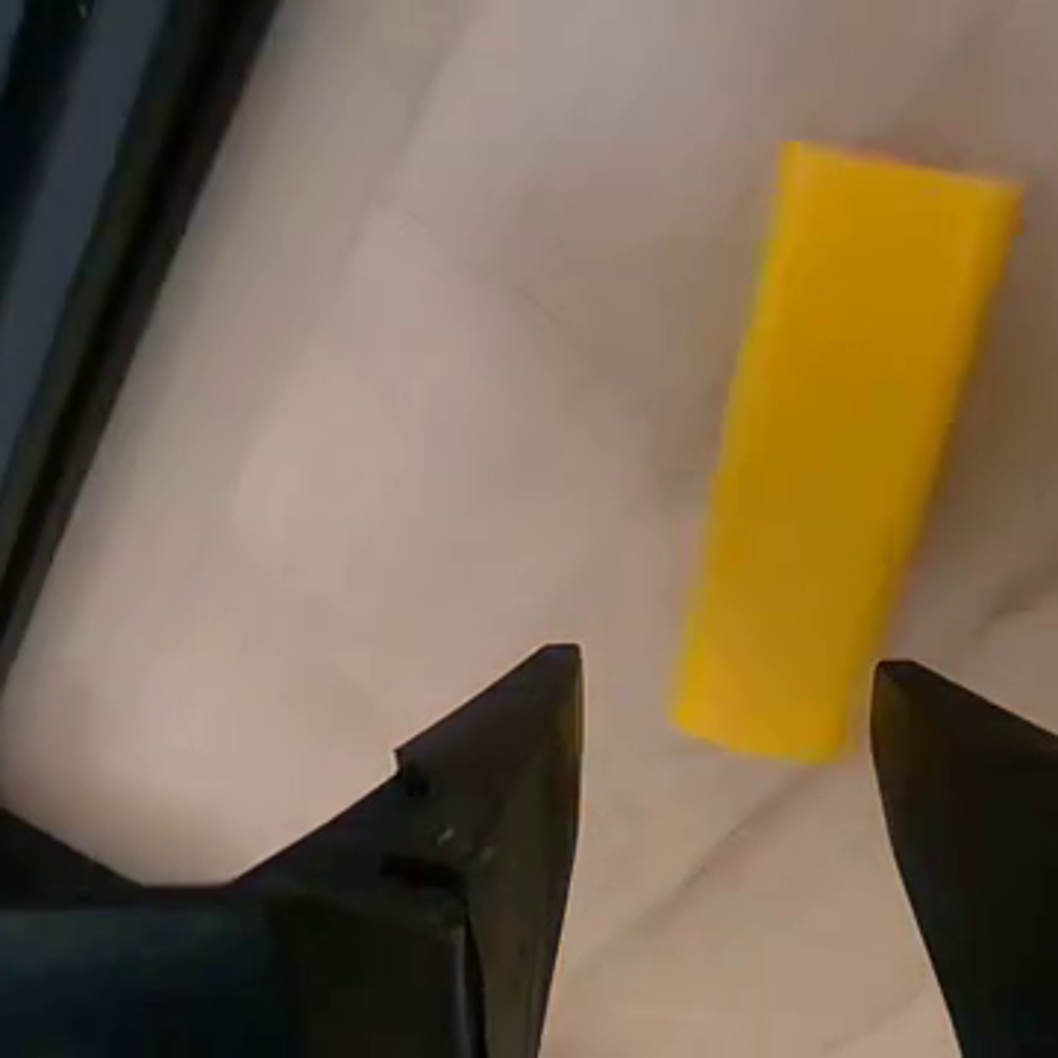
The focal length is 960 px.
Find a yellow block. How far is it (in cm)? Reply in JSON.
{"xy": [889, 233], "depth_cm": 9.3}
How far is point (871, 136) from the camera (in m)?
0.104
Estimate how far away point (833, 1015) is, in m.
0.169
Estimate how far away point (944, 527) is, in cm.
12.3
